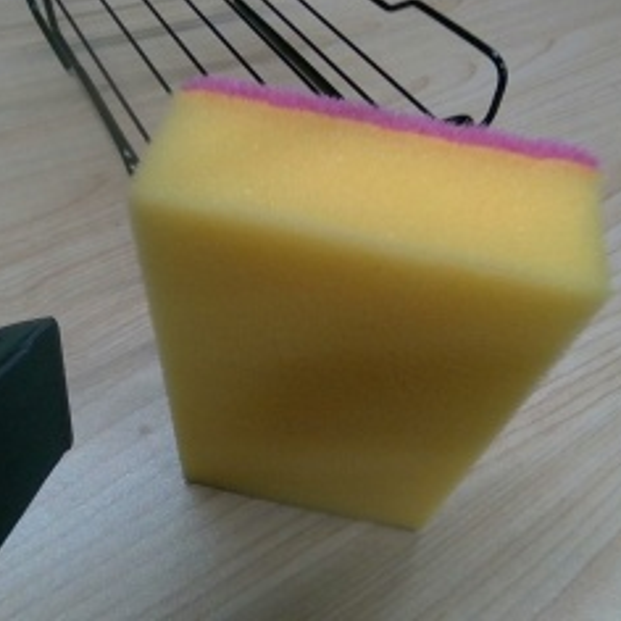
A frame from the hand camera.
camera to the sponge distance pls
Roughly is fine.
Close to 91 mm.

Tell me if the sponge would slide into a 30 mm opening without touching the sides. Reply YES or NO.
NO

How much distance separates the camera from the rack? Roughly is fine.
That's 312 mm.

